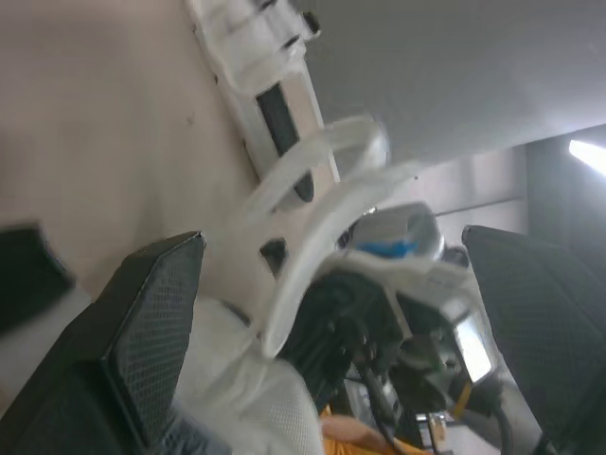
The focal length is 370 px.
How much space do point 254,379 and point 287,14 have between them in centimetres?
24.0

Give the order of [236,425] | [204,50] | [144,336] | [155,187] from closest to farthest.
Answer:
[144,336] < [236,425] < [155,187] < [204,50]

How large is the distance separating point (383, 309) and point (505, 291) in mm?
105

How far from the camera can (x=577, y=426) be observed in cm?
6.4

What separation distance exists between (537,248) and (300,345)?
0.125 meters

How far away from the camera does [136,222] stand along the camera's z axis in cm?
16.1

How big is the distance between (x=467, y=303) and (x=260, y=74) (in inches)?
8.53

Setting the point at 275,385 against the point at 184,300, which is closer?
the point at 184,300

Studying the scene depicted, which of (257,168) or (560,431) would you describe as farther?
(257,168)

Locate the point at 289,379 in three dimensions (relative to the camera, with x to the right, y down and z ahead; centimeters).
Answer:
(-0.7, 6.0, 14.7)

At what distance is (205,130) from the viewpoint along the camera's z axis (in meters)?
0.243

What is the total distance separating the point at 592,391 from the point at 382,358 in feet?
0.439

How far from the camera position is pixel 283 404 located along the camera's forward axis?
137 millimetres

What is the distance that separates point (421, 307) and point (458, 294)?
17mm

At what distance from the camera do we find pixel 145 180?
17.3 centimetres

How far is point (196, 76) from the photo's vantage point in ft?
0.815

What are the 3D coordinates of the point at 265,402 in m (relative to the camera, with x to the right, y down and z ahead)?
(-0.015, 0.063, 0.134)

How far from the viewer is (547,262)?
7.1 cm

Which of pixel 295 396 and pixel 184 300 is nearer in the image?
pixel 184 300

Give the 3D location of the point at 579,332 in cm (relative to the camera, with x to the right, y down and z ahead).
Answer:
(4.5, 1.8, 6.2)

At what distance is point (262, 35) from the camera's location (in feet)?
0.871

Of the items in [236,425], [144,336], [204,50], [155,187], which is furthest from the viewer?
[204,50]

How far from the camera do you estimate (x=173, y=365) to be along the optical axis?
7.7 cm
